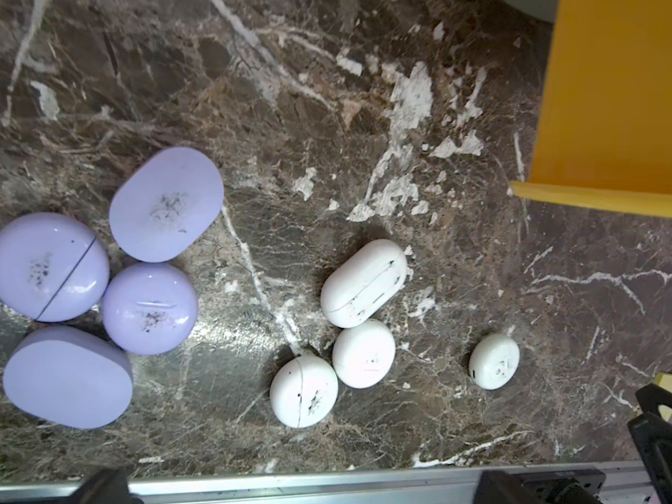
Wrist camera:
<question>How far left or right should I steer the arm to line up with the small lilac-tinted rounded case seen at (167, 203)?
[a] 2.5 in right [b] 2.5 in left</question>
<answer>b</answer>
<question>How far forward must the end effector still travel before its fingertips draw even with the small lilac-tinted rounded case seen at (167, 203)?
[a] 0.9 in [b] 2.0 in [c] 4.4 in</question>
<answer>c</answer>
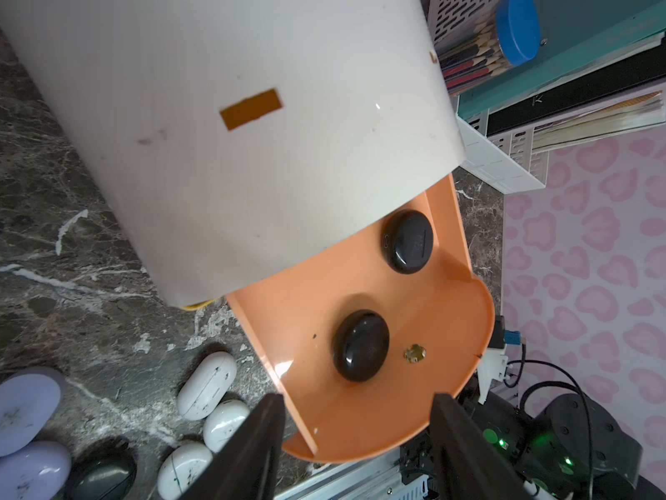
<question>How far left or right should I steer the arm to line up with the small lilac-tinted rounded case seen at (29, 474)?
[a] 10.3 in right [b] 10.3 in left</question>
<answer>b</answer>
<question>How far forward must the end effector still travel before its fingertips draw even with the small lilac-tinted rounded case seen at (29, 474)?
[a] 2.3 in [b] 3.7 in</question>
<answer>a</answer>
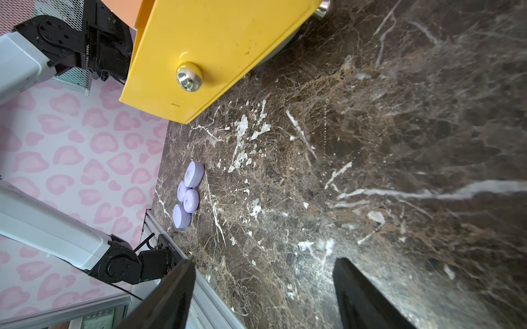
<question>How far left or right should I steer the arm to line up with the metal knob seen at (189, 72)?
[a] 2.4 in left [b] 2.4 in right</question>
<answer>a</answer>
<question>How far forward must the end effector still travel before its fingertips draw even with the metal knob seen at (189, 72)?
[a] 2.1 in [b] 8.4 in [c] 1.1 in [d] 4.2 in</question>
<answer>d</answer>
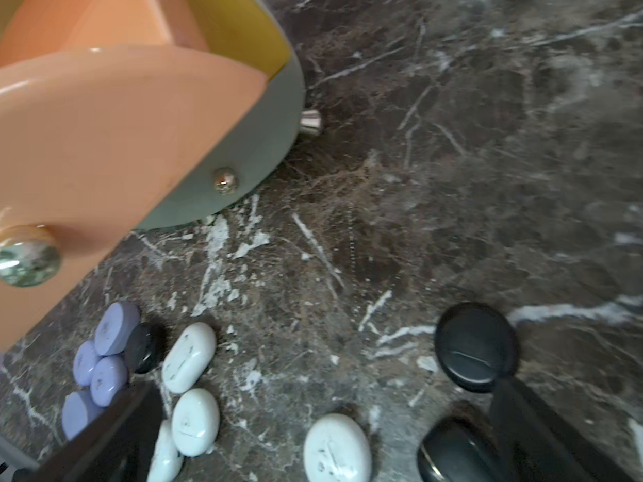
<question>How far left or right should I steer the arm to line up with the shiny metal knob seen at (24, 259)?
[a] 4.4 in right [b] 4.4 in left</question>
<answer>b</answer>
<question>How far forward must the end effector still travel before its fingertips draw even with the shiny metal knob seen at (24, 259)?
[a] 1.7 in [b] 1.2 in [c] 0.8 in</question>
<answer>a</answer>
